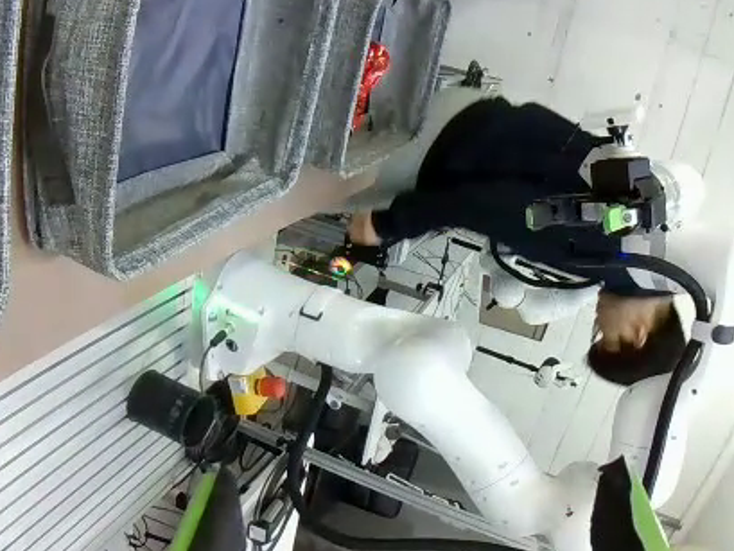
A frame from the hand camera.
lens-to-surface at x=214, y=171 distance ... 60 cm
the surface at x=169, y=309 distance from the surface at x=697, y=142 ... 317 cm
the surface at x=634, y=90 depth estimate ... 324 cm
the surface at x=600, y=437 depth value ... 375 cm
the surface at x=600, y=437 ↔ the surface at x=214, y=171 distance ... 369 cm
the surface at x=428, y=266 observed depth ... 250 cm
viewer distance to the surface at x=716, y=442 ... 351 cm
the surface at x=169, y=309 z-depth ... 89 cm
